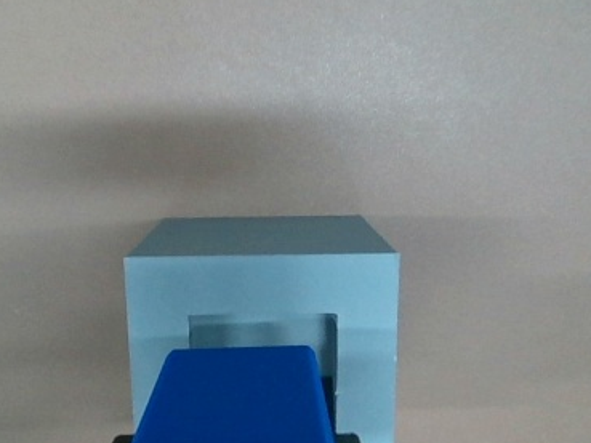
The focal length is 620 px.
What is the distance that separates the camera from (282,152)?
0.911ft

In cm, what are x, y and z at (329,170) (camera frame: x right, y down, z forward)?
(1.5, -2.3, 28.0)

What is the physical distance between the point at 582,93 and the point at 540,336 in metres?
0.115

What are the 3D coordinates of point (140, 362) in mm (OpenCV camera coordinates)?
(-53, 48, 208)

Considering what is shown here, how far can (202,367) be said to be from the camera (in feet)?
0.561

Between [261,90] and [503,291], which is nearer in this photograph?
[261,90]

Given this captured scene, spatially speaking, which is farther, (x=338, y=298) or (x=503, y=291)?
(x=503, y=291)

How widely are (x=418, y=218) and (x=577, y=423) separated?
0.133 metres

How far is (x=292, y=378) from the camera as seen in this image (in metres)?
0.164

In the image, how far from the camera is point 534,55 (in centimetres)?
27.8

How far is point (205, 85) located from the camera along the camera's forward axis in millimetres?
271

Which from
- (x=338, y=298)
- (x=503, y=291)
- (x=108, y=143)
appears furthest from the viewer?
(x=503, y=291)

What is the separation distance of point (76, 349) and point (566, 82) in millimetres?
256

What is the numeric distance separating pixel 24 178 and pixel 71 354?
84 millimetres

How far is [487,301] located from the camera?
11.56 inches

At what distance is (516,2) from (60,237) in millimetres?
228

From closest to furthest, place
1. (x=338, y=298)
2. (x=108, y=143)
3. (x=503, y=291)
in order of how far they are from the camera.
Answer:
(x=338, y=298)
(x=108, y=143)
(x=503, y=291)

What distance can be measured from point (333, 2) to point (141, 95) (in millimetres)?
93

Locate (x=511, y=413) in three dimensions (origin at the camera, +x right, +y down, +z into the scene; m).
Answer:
(0.106, 0.095, 0.303)

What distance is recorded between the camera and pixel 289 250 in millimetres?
214

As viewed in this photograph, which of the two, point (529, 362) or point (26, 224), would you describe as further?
point (529, 362)

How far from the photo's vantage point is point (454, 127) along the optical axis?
0.920 feet

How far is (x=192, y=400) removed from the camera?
15.2 cm
